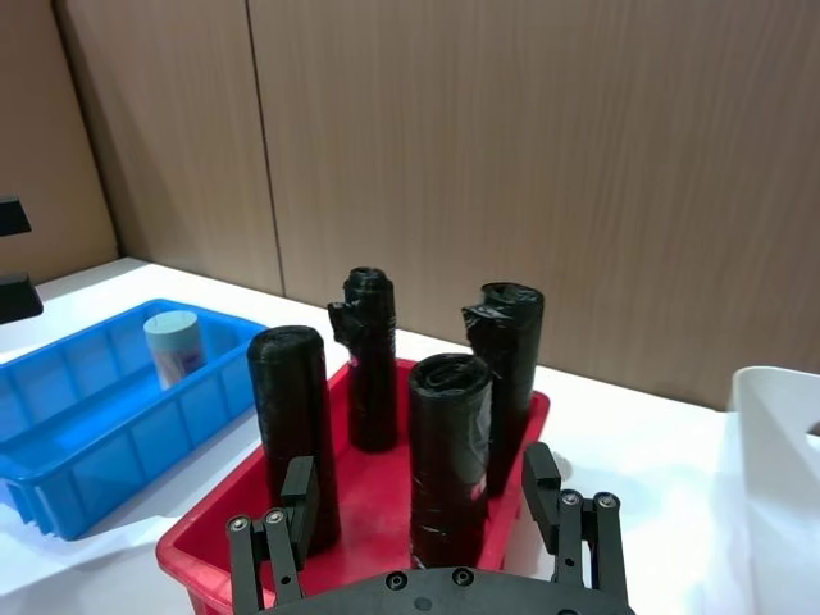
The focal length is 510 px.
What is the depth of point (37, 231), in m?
0.788
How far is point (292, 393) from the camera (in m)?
0.294
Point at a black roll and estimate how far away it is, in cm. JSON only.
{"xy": [449, 383], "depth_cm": 26.1}
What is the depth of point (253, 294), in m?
0.766
